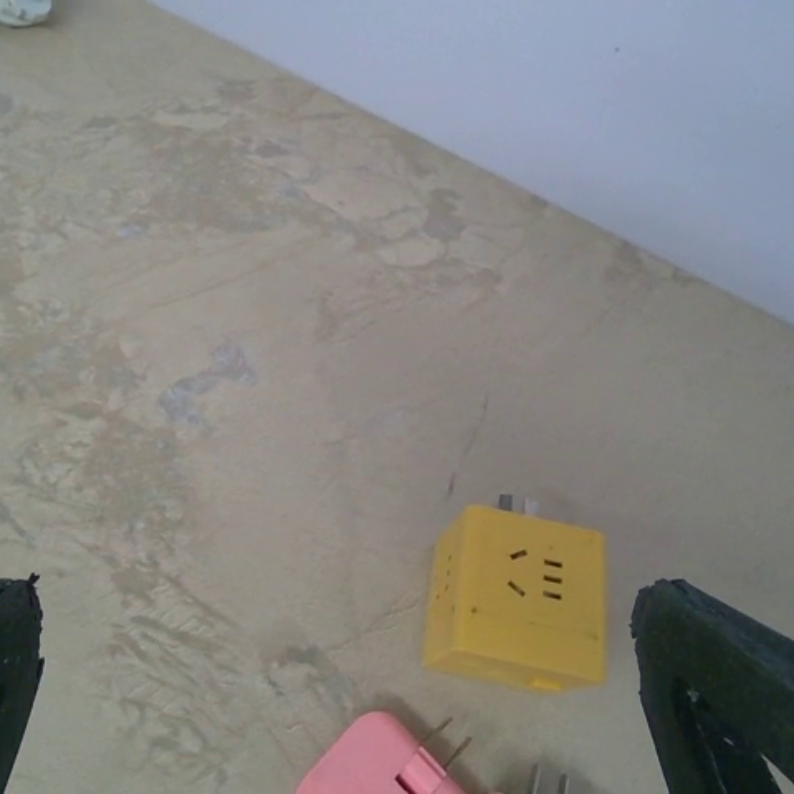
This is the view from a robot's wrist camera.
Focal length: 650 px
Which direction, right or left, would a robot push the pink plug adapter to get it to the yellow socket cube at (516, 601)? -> Right
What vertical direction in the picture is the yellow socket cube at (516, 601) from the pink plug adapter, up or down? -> Up
